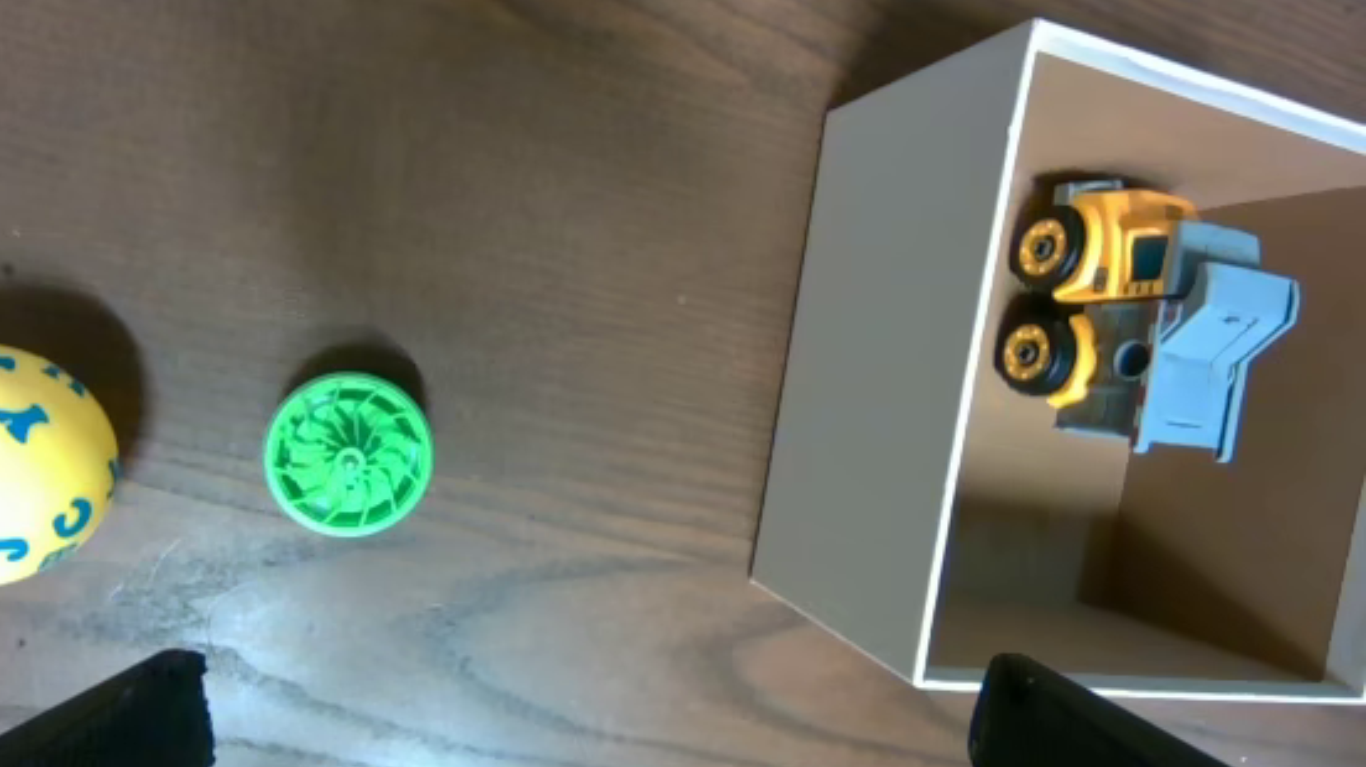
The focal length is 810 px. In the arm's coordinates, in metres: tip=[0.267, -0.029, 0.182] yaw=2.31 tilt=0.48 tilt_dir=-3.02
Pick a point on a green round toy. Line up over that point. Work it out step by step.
Green round toy: pixel (345, 454)
Where the gripper would land: (424, 482)
Error right in the picture ~ -0.024 m
Error up in the picture ~ 0.010 m
Picture right, in the arm's axes = (cos(yaw), sin(yaw)) = (cos(2.31), sin(2.31)) = (-0.674, 0.739)
Picture up, in the arm's axes = (-sin(yaw), cos(yaw)) = (-0.739, -0.674)
Move = error right * picture right + error up * picture up = -0.024 * (-0.674, 0.739) + 0.010 * (-0.739, -0.674) = (0.009, -0.024) m
Target = tip + move = (0.267, -0.029) + (0.009, -0.024) = (0.276, -0.053) m
Distance to move = sqrt(0.009**2 + (-0.024)**2) = 0.026 m
Already lined up (within 0.02 m)? 0.026 >= 0.02, so no
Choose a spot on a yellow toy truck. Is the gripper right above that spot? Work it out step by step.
Yellow toy truck: pixel (1149, 315)
Where the gripper would land: (424, 482)
Error right in the picture ~ 0.256 m
Error up in the picture ~ 0.059 m
Picture right, in the arm's axes = (cos(yaw), sin(yaw)) = (cos(2.31), sin(2.31)) = (-0.674, 0.739)
Picture up, in the arm's axes = (-sin(yaw), cos(yaw)) = (-0.739, -0.674)
Move = error right * picture right + error up * picture up = 0.256 * (-0.674, 0.739) + 0.059 * (-0.739, -0.674) = (-0.216, 0.149) m
Target = tip + move = (0.267, -0.029) + (-0.216, 0.149) = (0.051, 0.120) m
Distance to move = sqrt((-0.216)**2 + 0.149**2) = 0.262 m
Lined up (within 0.02 m)? 0.262 >= 0.02, so no
